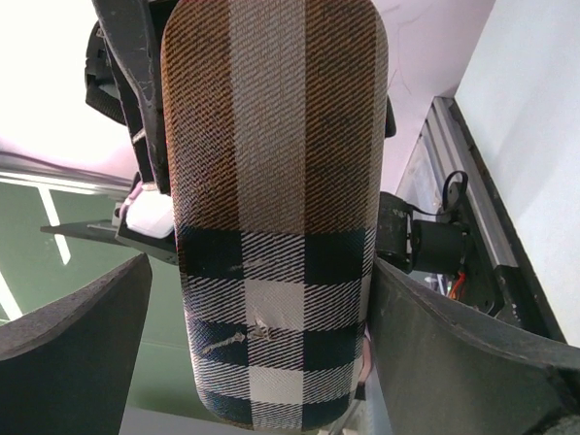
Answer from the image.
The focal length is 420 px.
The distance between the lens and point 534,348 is 7.5 cm.
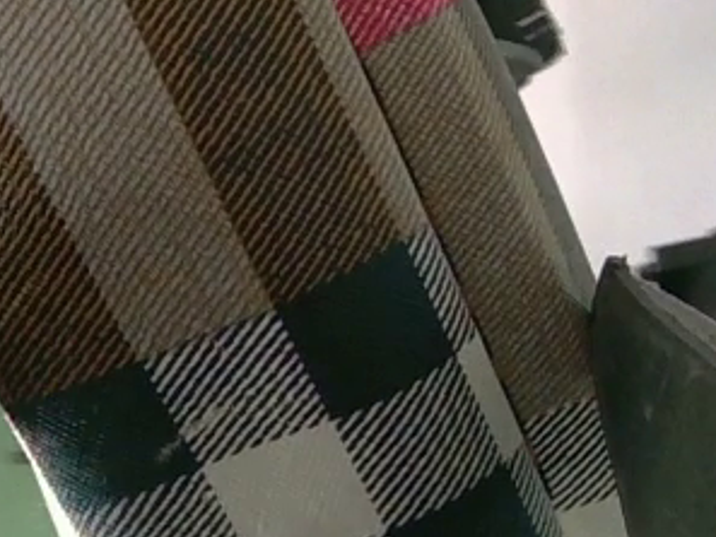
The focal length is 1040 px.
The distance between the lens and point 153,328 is 12.1 cm.
